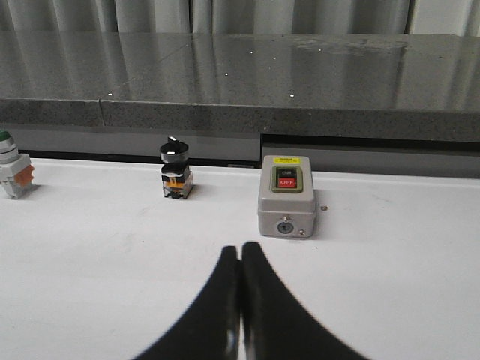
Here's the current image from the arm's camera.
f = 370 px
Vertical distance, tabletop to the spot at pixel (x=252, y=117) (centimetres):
8.3
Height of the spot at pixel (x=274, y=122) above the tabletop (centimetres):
7.6
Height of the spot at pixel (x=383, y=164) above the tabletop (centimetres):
1.5
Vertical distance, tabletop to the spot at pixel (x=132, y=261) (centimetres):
0.0
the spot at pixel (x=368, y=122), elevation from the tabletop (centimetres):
8.1
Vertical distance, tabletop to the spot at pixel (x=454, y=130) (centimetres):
7.6
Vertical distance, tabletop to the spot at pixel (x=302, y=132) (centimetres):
6.4
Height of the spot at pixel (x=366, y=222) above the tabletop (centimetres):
0.0
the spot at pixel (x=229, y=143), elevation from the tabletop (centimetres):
3.6
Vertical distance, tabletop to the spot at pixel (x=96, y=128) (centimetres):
5.0
